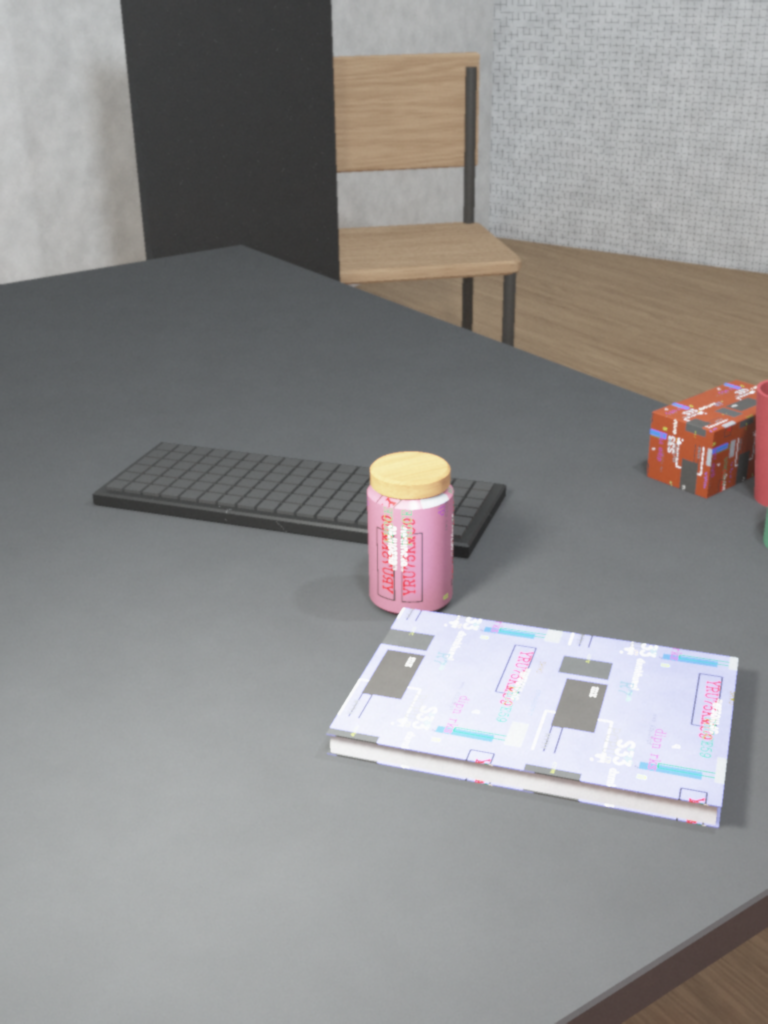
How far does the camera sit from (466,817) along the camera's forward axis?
2.336 feet

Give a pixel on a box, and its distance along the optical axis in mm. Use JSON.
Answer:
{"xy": [705, 440], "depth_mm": 1087}

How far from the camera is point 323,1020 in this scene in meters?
0.58

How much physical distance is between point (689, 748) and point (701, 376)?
2.68 m

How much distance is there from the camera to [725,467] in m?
1.11

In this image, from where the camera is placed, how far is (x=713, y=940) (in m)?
0.64

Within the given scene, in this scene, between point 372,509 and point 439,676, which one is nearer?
point 439,676

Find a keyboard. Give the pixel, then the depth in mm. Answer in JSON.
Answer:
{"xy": [276, 494], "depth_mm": 1088}

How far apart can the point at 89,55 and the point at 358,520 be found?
2404 mm

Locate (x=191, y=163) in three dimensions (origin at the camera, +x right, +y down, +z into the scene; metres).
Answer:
(-0.357, -0.647, 2.237)

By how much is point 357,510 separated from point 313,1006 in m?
0.53

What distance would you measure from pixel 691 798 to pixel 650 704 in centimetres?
9.5

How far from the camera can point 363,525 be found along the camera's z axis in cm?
103.5

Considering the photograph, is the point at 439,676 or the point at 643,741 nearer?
the point at 643,741

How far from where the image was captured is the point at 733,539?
3.385 ft

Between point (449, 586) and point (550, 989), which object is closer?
point (550, 989)

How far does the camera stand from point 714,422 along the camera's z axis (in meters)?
1.10

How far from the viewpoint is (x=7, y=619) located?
928 mm

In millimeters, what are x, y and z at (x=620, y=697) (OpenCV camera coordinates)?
(156, 122, 793)
